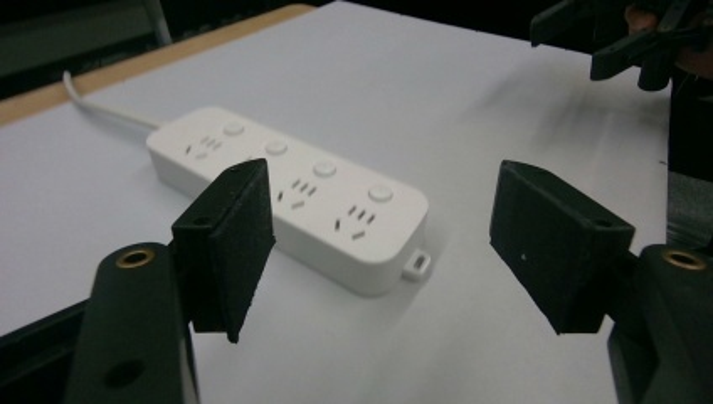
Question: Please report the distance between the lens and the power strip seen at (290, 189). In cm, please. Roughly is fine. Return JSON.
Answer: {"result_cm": 23}

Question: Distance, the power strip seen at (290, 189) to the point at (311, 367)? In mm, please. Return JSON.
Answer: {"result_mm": 103}

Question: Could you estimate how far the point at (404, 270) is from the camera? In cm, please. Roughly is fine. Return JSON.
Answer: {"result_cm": 21}

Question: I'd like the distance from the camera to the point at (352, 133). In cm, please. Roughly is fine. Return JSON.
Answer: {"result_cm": 33}

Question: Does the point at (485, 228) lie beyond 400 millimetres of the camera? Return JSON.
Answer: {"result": false}

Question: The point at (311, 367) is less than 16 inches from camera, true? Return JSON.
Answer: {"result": true}

